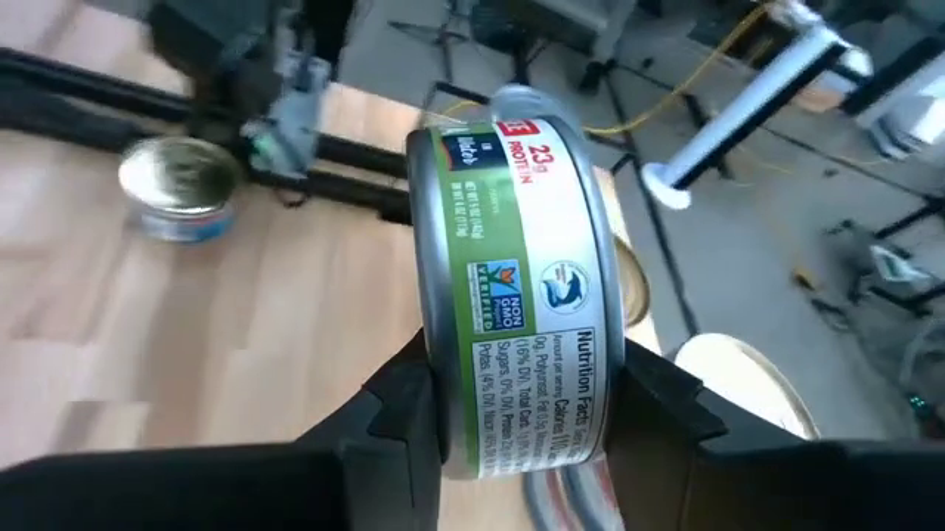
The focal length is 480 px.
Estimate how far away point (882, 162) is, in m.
4.265
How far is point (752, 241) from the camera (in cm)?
260.1
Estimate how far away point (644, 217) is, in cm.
228.9
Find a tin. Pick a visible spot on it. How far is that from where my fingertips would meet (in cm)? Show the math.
Where the fingertips would meet: at (528, 346), depth: about 10.9 cm
Tin: at (179, 171), depth: about 39.4 cm
Ahead = object depth - fingertip depth = 39.4 - 10.9 = 28.5 cm
Right of the fingertips: about -26.2 cm
Down from the fingertips: about -9.6 cm
Distance = sqrt(ahead^2 + right^2 + down^2) = sqrt(28.5^2 + (-26.2)^2 + (-9.6)^2) = 39.9 cm
